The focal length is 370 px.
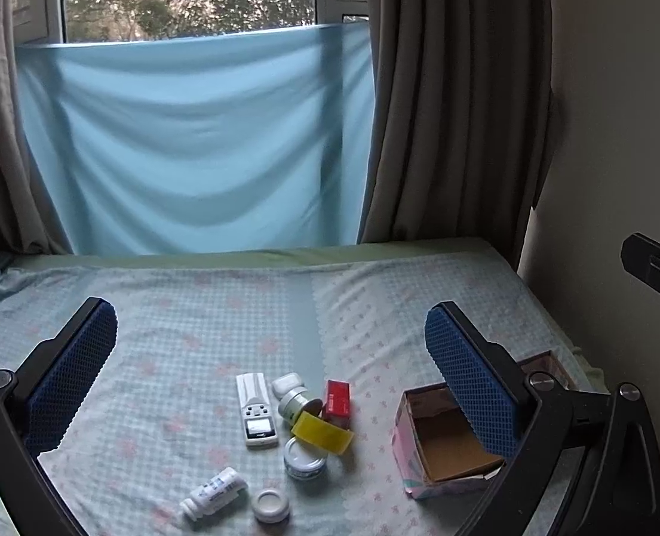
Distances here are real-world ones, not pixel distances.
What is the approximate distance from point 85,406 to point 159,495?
26.7cm

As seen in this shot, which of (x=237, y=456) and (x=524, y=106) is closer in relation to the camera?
(x=237, y=456)

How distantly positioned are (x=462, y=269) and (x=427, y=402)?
49.4cm

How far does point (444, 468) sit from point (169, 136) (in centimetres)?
114.1

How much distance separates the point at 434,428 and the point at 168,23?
123.6 centimetres

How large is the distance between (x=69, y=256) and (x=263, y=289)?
0.699m

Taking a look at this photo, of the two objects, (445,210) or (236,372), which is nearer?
(236,372)

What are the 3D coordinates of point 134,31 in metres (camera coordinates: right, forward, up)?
(-0.576, 0.819, 0.705)

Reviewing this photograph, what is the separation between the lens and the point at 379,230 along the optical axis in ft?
3.721

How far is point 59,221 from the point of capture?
1.047 meters

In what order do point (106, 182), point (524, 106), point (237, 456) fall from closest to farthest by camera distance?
point (237, 456), point (524, 106), point (106, 182)

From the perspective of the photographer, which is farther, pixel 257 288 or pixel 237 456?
pixel 257 288

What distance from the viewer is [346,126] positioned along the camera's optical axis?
3.630ft

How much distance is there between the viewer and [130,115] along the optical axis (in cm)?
95.0

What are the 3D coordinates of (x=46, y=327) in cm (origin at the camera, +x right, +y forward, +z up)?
(-74.2, 76.5, -19.6)

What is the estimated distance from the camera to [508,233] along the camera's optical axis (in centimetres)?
112.4

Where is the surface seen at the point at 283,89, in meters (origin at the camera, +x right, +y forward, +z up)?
(-0.130, 1.008, 0.535)

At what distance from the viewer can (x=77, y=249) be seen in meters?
1.174

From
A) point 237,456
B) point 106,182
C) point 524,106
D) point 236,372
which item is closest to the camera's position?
point 237,456

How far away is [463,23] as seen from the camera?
0.695 meters

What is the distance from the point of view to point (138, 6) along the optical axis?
2.541 ft

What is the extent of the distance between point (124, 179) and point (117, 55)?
1.387ft

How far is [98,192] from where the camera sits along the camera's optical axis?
1064 mm
